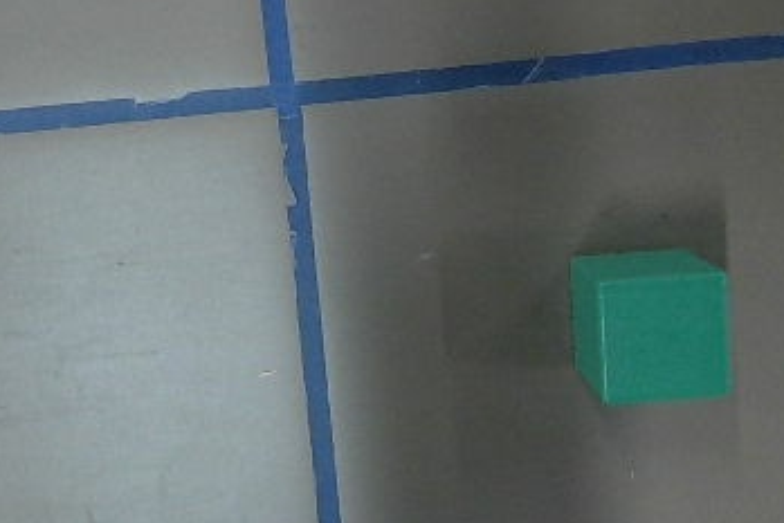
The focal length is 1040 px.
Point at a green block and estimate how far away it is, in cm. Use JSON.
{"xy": [650, 310], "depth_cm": 39.5}
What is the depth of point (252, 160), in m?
0.44
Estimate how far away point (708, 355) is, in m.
0.40
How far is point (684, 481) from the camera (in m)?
0.46
